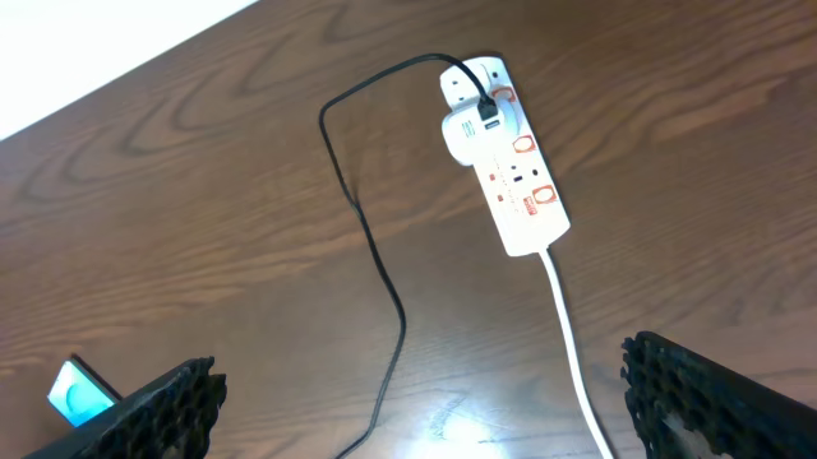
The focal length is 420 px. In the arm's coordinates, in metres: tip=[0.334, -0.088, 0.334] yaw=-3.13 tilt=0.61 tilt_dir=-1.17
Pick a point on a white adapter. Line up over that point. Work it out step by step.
White adapter: at (492, 144)
Spot straight below the gripper: (491, 303)
Offset right in the picture ≈ 0.007 m
Offset up in the picture ≈ 0.147 m
Picture right, in the arm's axes = (cos(yaw), sin(yaw)) = (cos(-3.13), sin(-3.13)) = (-1.000, -0.012)
Picture up, in the arm's axes = (-sin(yaw), cos(yaw)) = (0.012, -1.000)
Move = offset right · picture right + offset up · picture up = 0.007 · (-1.000, -0.012) + 0.147 · (0.012, -1.000) = (-0.005, -0.147) m
New position = tip + move = (0.334, -0.088) + (-0.005, -0.147) = (0.329, -0.235) m
Distance to move = √((-0.005)² + (-0.147)²) = 0.147 m
Lined up to begin with (within 0.02 m)? 0.147 ≥ 0.02, so no
